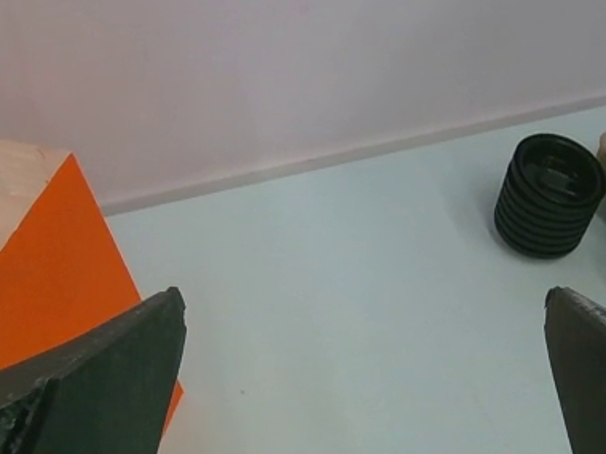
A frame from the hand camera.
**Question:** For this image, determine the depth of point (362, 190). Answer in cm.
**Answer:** 67.1cm

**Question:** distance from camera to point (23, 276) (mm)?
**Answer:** 314mm

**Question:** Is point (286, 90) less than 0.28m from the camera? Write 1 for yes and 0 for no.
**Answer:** 0

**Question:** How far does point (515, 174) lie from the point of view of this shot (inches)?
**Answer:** 21.8in

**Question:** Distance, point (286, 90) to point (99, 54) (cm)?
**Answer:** 17.9cm

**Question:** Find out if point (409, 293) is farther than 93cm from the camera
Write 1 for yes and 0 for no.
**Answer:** 0

